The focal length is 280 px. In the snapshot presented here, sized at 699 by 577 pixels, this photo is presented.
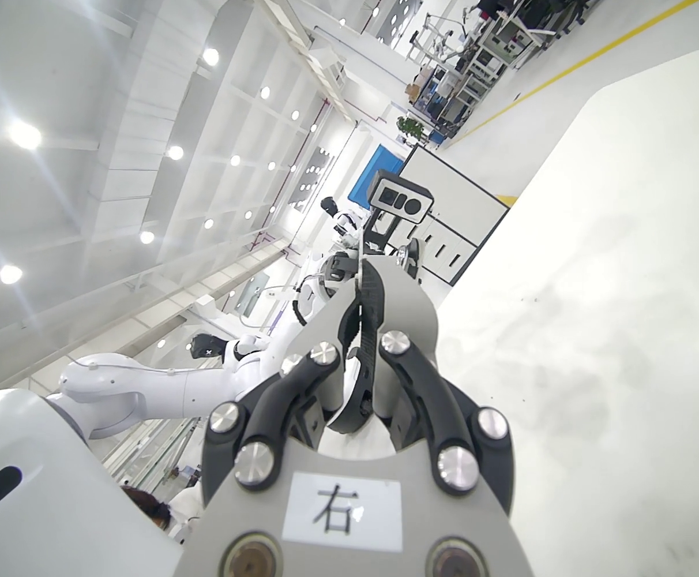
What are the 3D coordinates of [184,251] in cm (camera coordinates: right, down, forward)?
(-290.8, -66.6, 477.2)

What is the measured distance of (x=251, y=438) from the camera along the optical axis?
6.7 centimetres

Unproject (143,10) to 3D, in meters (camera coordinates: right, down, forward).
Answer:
(-1.958, -2.626, 2.188)

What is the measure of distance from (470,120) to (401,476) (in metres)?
6.609

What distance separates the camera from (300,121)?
5.737 metres

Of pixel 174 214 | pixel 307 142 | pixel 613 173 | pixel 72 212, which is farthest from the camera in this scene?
pixel 307 142

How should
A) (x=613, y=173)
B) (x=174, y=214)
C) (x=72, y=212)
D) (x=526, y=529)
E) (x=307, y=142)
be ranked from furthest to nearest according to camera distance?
(x=307, y=142), (x=174, y=214), (x=72, y=212), (x=613, y=173), (x=526, y=529)

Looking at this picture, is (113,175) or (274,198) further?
(274,198)

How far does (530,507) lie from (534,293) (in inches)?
8.84

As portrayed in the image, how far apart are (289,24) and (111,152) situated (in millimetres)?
2973

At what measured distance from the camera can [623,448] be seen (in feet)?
0.565

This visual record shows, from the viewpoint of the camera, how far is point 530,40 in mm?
3580

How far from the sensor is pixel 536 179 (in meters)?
0.462

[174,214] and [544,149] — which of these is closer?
[544,149]

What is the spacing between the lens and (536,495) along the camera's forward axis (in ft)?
0.694

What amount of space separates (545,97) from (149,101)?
427.2 centimetres

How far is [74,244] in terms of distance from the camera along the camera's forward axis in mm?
2943

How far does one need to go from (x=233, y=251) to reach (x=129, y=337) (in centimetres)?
277.8

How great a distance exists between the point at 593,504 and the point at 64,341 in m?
5.152

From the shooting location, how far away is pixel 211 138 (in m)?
3.923

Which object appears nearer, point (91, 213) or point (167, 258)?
point (91, 213)

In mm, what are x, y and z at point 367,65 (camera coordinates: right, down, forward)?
(348, -4064, 4701)

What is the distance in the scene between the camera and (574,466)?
0.645ft
